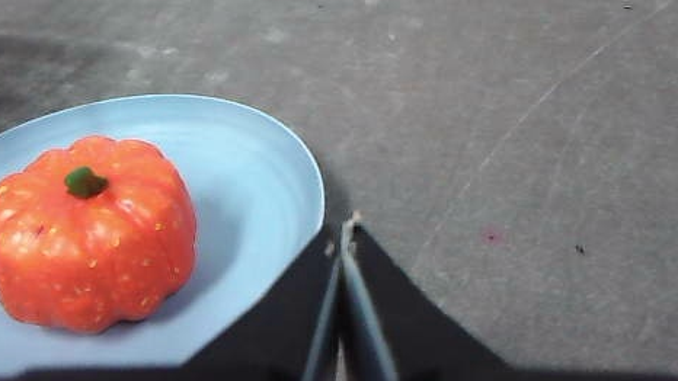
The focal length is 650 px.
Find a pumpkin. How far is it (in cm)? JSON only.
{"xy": [89, 231], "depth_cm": 23.6}
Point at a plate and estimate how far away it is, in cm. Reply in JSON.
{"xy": [250, 167], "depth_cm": 33.6}
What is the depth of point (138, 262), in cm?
24.1
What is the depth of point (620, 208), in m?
0.30
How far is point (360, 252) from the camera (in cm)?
11.3
